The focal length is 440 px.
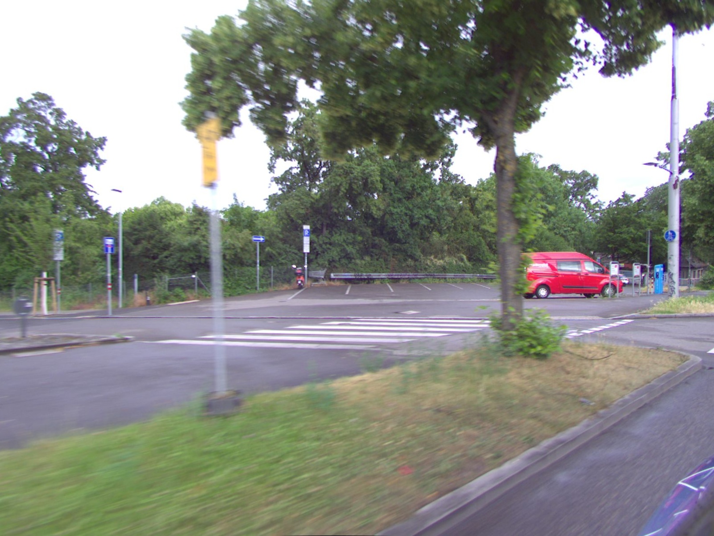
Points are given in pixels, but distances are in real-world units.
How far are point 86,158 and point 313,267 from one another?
67.4 feet

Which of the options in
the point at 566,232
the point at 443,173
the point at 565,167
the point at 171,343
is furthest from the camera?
the point at 565,167

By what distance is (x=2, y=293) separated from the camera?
31.8 metres

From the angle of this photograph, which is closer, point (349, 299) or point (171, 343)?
point (171, 343)

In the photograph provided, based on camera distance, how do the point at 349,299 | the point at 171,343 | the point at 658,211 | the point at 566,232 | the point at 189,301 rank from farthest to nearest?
the point at 658,211
the point at 566,232
the point at 189,301
the point at 349,299
the point at 171,343

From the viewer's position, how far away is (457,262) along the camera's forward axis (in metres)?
37.8

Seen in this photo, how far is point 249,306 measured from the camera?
17.7 m

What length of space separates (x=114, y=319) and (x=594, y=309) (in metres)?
17.0

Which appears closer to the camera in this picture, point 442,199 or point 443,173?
point 442,199

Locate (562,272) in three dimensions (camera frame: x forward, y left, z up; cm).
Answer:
(2265, -1024, -21)

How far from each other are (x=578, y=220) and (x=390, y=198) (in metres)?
40.0

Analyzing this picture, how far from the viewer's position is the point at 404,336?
10.5 meters

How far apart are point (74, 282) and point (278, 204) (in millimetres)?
13580

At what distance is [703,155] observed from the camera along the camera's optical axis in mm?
20348

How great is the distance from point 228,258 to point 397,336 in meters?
20.5

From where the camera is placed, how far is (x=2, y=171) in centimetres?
3562

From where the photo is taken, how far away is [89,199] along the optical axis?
33.0 metres

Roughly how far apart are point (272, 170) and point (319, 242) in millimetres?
6759

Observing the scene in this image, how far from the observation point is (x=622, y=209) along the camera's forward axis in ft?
200

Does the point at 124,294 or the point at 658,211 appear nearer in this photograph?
the point at 124,294

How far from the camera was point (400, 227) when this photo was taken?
105 ft

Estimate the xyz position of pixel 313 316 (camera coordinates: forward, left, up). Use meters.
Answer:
(14.67, 1.44, -1.55)

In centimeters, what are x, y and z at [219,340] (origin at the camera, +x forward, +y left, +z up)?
(997, 314, -159)
